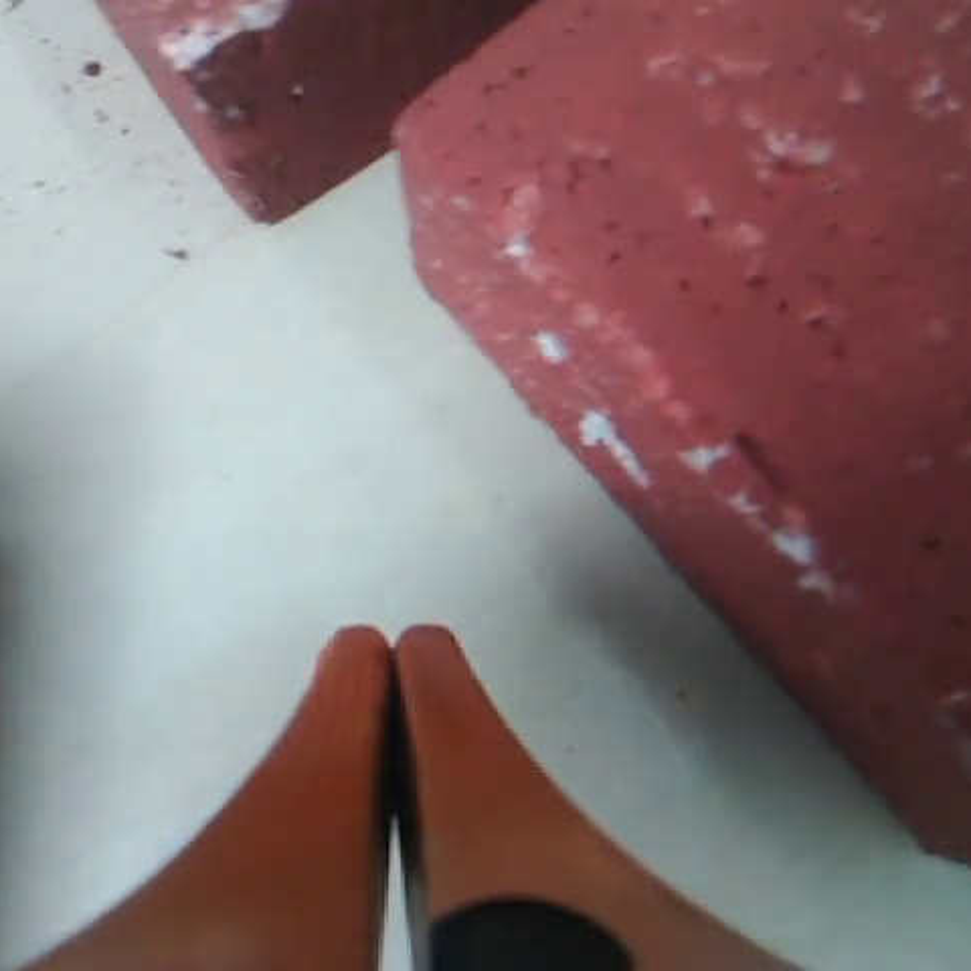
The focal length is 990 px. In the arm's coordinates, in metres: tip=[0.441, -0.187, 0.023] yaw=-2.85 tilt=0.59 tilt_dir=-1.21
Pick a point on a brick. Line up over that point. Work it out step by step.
Brick: at (789, 304)
Spot straight below the gripper: (403, 697)
Offset right in the picture ~ 0.046 m
Offset up in the picture ~ 0.045 m
Picture right, in the arm's axes = (cos(yaw), sin(yaw)) = (cos(-2.85), sin(-2.85)) = (-0.958, -0.287)
Picture up, in the arm's axes = (-sin(yaw), cos(yaw)) = (0.287, -0.958)
Move = offset right * picture right + offset up * picture up = 0.046 * (-0.958, -0.287) + 0.045 * (0.287, -0.958) = (-0.031, -0.056) m
New position = tip + move = (0.441, -0.187) + (-0.031, -0.056) = (0.410, -0.243) m
Length of the move = sqrt((-0.031)**2 + (-0.056)**2) = 0.064 m
Lined up before moving (within 0.02 m)? 0.064 >= 0.02, so no
